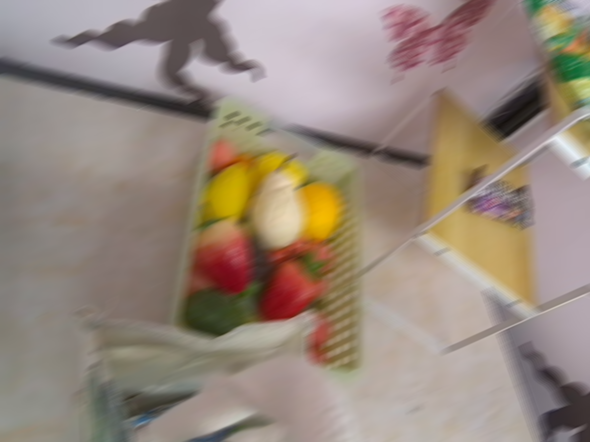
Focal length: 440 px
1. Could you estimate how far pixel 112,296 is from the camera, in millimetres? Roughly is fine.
462
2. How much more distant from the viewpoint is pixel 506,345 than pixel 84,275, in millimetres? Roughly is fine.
300
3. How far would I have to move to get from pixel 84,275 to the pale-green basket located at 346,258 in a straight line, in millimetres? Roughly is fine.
301
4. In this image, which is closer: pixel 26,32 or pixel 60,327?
pixel 60,327
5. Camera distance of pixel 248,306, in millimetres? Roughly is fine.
530
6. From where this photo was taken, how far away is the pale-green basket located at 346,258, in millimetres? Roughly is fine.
568
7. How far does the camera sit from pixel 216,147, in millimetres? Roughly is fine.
573
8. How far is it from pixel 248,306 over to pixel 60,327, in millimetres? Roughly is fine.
196
